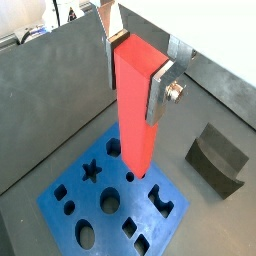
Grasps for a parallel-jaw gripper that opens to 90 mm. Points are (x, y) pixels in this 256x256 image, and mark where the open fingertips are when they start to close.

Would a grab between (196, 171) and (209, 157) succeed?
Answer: Yes

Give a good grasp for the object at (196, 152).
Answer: [[226, 171], [228, 198]]

